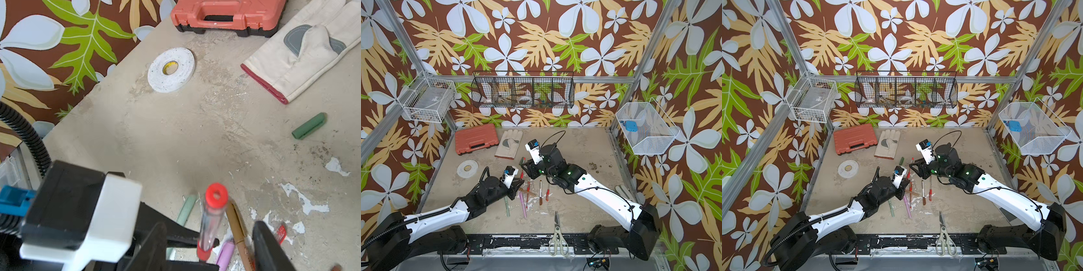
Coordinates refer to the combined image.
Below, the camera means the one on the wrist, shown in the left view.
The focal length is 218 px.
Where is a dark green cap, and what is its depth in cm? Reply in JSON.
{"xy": [309, 125], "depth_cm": 34.8}
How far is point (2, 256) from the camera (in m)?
0.149
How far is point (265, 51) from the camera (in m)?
0.450
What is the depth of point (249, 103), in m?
0.415
